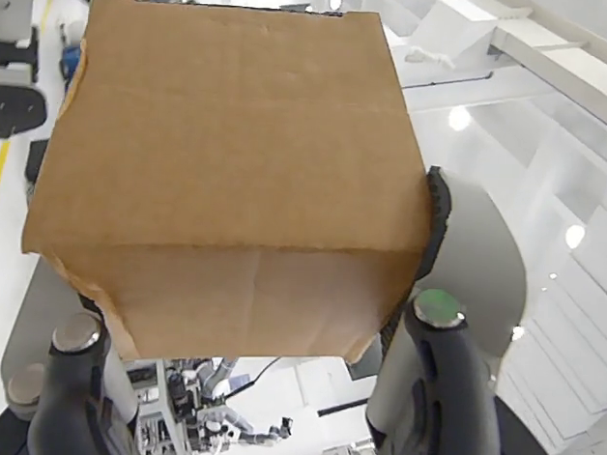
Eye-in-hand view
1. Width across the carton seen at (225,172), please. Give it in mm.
78 millimeters
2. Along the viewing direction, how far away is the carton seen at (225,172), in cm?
9.6 centimeters
